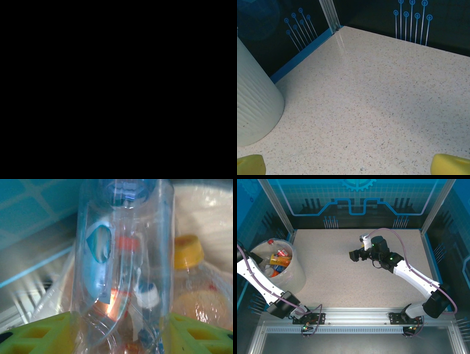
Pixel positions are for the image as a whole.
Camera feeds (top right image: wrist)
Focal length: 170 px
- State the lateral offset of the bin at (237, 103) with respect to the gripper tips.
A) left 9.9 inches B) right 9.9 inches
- A
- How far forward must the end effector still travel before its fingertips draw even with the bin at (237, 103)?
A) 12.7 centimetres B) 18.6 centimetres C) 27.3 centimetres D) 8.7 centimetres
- C
